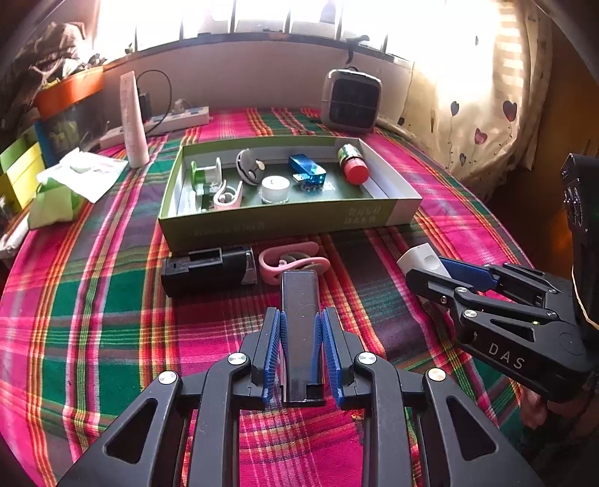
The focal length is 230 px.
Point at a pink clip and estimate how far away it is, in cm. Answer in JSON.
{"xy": [288, 262], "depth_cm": 16.3}
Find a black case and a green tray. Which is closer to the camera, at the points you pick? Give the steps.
Black case: pixel (208, 270), depth: about 14.0 cm
Green tray: pixel (285, 221), depth: about 18.0 cm
Compare the depths: 14.0 < 18.0
Closer to the camera: black case
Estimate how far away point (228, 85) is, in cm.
46.1
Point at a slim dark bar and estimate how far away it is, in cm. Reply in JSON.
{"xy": [300, 322], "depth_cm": 11.7}
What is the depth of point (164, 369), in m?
0.112
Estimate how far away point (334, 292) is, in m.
0.165
